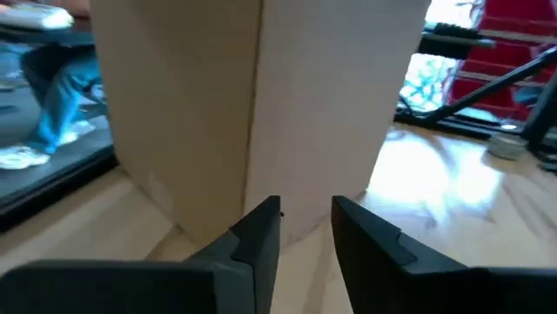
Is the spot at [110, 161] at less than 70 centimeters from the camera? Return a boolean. True
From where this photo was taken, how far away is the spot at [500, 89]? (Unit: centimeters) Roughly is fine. About 59 centimeters from the camera.
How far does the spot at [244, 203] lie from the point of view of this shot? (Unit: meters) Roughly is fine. Estimated at 0.21 meters.
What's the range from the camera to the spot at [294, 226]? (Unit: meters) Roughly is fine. About 0.28 meters.
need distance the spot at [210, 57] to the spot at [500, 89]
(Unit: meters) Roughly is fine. Best guess: 0.66 meters.
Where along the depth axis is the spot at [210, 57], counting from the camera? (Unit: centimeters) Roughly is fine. The depth is 18 centimeters.
